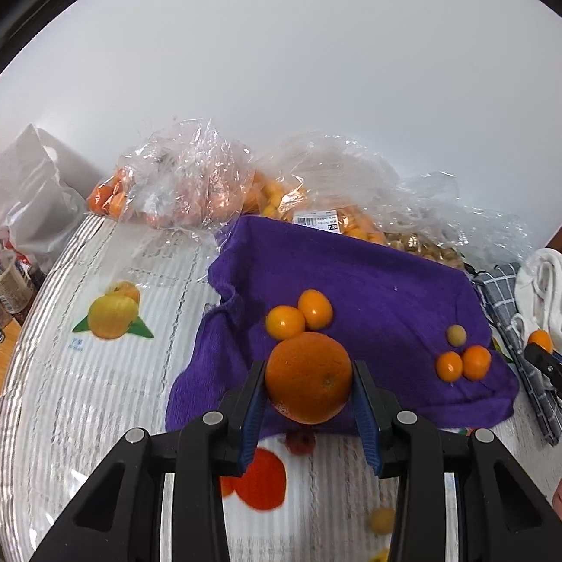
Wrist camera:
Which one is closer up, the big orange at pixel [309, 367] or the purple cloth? the big orange
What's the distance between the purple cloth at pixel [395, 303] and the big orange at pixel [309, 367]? 0.236 m
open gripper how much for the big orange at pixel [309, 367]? 0.037 m
